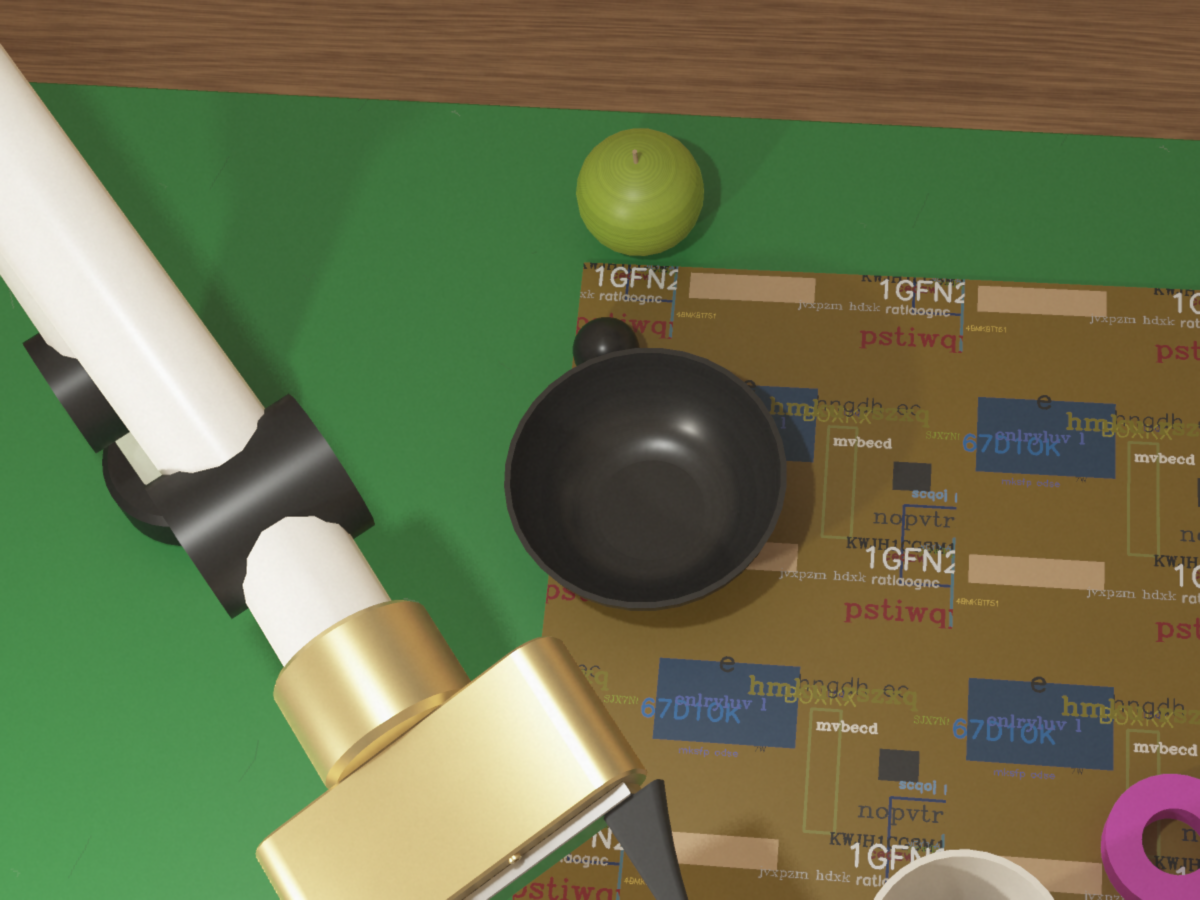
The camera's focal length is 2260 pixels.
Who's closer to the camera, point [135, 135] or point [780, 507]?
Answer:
point [780, 507]
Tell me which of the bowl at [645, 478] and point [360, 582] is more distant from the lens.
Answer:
bowl at [645, 478]
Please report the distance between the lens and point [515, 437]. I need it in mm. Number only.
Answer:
1141
